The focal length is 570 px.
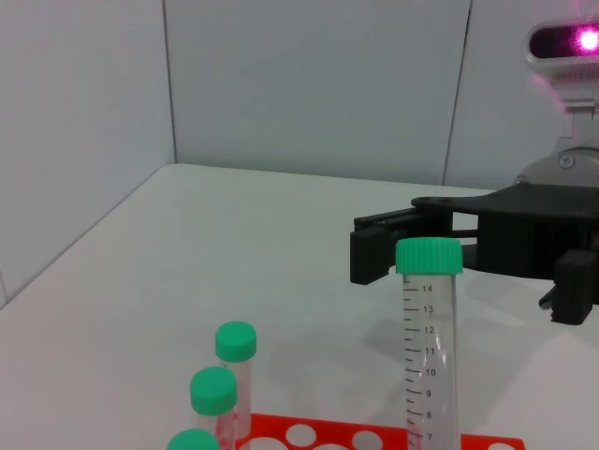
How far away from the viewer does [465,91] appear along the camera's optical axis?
0.720m

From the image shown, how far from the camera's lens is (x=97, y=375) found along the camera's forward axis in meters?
0.419

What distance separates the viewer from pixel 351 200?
0.718m

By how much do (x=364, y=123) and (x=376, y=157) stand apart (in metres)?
0.050

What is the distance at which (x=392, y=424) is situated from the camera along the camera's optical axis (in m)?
0.390

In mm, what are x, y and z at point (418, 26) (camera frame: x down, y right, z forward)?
(-242, 151, 693)

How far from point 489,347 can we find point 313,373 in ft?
0.495

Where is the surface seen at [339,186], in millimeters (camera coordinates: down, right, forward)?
(-55, 61, 757)

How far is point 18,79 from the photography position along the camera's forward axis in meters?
0.466

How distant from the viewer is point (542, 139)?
2.407 feet

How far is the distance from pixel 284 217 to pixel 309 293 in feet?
0.525

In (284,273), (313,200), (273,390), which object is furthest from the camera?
(313,200)

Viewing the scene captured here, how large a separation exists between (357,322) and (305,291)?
62mm

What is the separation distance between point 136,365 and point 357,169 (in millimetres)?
449

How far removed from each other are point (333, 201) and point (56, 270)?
1.086 feet

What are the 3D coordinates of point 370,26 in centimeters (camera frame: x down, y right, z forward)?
(-24.5, 9.4, 70.0)

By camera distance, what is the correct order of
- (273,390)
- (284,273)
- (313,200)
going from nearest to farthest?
(273,390)
(284,273)
(313,200)

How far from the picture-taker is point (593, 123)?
307 mm

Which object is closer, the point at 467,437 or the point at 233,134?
the point at 467,437

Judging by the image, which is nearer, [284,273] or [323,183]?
[284,273]

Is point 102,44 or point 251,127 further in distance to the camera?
point 251,127

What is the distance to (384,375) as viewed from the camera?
433 mm

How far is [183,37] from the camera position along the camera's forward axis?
0.737 meters
